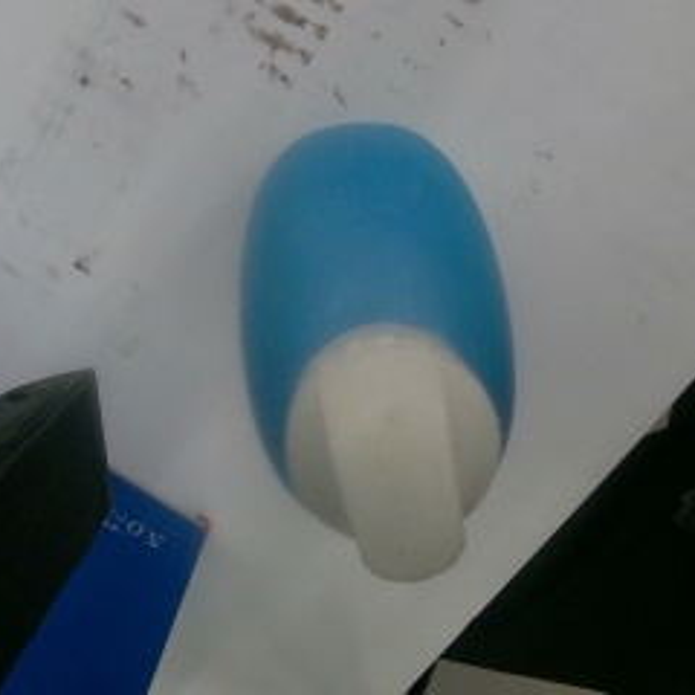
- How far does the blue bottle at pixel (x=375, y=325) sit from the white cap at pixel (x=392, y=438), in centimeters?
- 2.3cm.
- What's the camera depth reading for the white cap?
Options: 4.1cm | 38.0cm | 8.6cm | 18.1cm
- 8.6cm
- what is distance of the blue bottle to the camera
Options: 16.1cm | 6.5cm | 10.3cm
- 10.3cm
